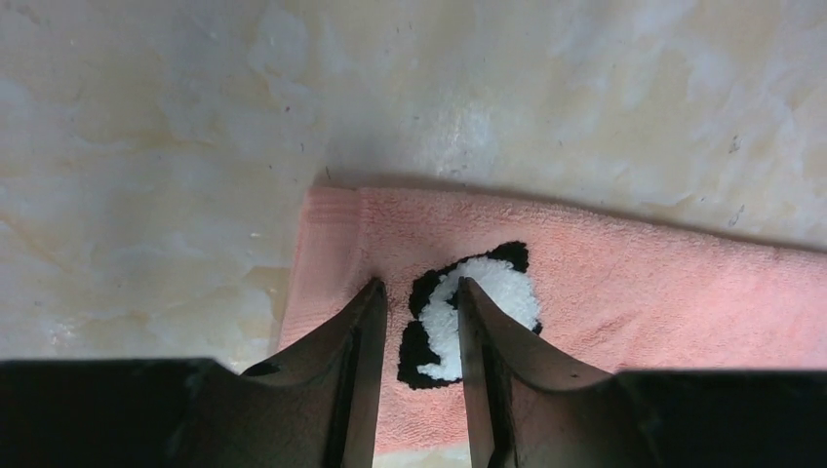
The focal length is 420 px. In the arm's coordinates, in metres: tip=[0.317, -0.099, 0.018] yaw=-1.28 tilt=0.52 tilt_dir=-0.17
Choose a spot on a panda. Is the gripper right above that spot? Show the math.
Panda: pixel (497, 267)
Where the gripper would land: (417, 283)
Error right in the image ≈ 0.031 m
Error up in the image ≈ 0.003 m
Image right, in the arm's axes = (cos(yaw), sin(yaw)) = (cos(-1.28), sin(-1.28)) = (0.287, -0.958)
Image up, in the arm's axes = (-sin(yaw), cos(yaw)) = (0.958, 0.287)
Move = error right × image right + error up × image up = 0.031 × (0.287, -0.958) + 0.003 × (0.958, 0.287) = (0.012, -0.029) m
Target = tip + move = (0.317, -0.099) + (0.012, -0.029) = (0.329, -0.128) m
Length of the move = √(0.012² + (-0.029)²) = 0.031 m
Lined up (within 0.02 m)? 0.031 ≥ 0.02, so no
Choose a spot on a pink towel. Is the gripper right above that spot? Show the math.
Pink towel: pixel (652, 296)
Where the gripper would land: (417, 283)
Error right in the image ≈ 0.109 m
Error up in the image ≈ -0.022 m
Image right, in the arm's axes = (cos(yaw), sin(yaw)) = (cos(-1.28), sin(-1.28)) = (0.287, -0.958)
Image up, in the arm's axes = (-sin(yaw), cos(yaw)) = (0.958, 0.287)
Move = error right × image right + error up × image up = 0.109 × (0.287, -0.958) + (-0.022) × (0.958, 0.287) = (0.010, -0.111) m
Target = tip + move = (0.317, -0.099) + (0.010, -0.111) = (0.327, -0.210) m
Length of the move = √(0.010² + (-0.111)²) = 0.111 m
Lined up (within 0.02 m)? 0.111 ≥ 0.02, so no
